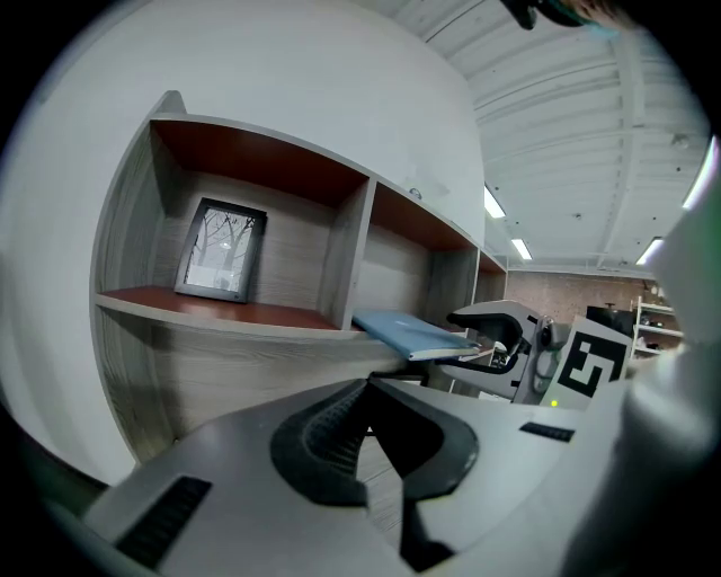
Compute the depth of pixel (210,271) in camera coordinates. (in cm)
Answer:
19.7 cm
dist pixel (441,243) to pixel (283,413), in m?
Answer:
0.436 m
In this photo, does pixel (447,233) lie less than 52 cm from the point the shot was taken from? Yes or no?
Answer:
yes
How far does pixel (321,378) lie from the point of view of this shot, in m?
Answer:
0.334 m
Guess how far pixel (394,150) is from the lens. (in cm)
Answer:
36.8 cm
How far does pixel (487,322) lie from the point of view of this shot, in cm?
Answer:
18.5 cm
